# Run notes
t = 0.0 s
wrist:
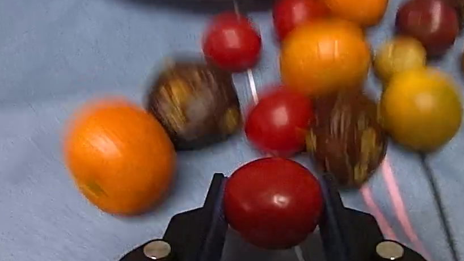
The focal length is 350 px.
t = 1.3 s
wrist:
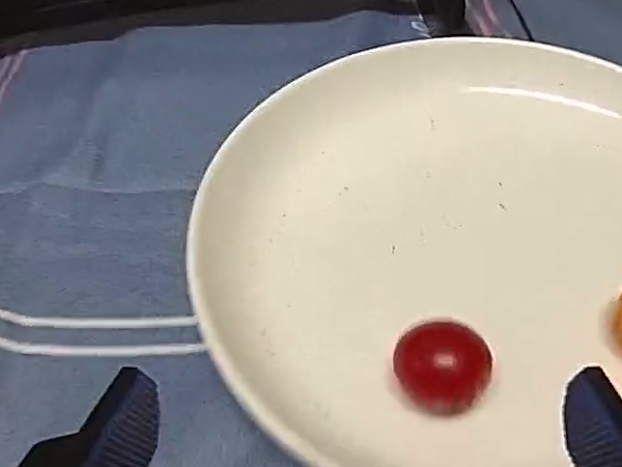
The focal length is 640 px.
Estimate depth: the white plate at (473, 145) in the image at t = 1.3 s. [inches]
Roughly 12 inches
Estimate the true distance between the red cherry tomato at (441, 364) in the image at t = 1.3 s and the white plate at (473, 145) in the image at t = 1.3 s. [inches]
Roughly 6 inches
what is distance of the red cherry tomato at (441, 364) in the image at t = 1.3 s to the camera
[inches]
Roughly 8 inches
